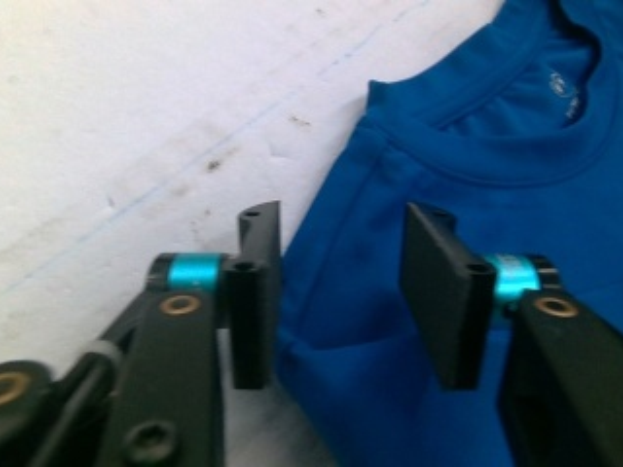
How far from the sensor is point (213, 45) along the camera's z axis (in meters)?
0.145

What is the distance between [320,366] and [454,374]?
0.024 m

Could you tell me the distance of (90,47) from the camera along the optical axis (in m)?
0.134

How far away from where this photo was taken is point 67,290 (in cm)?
10.1

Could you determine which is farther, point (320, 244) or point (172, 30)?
point (172, 30)

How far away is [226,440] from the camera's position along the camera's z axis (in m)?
0.093

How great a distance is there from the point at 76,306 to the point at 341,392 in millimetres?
67

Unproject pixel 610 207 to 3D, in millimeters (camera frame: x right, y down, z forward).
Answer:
(102, -9, 144)

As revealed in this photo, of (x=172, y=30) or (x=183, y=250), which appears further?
(x=172, y=30)

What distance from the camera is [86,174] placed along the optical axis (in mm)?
115

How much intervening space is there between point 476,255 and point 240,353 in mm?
46

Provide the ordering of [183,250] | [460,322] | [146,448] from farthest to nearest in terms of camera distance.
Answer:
[183,250] > [460,322] > [146,448]

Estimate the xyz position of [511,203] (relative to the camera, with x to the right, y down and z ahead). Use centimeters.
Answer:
(6.3, -1.0, 13.4)

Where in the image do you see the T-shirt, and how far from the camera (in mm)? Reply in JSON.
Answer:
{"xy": [526, 195], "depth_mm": 137}

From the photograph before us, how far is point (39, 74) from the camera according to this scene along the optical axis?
12.6cm

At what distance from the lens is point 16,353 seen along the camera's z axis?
0.304 ft

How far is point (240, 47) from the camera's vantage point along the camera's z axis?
5.81 inches

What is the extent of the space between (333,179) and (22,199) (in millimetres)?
83

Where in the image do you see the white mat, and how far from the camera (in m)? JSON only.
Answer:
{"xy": [39, 146], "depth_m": 0.116}
